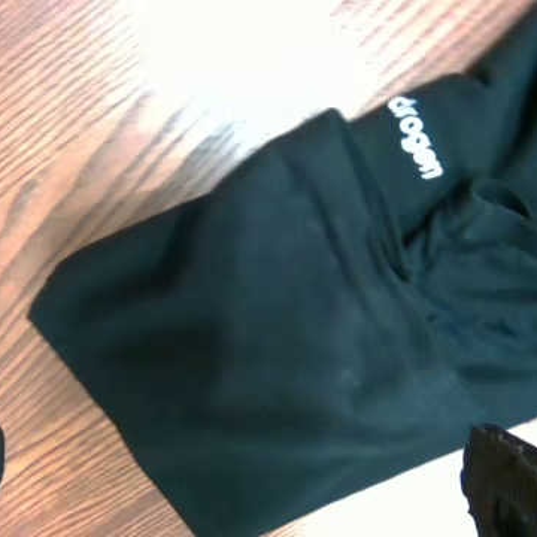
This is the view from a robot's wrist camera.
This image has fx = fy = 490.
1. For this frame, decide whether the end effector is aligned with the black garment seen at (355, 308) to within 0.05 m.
No.
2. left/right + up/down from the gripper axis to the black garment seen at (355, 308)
0.065 m right, 0.062 m down.
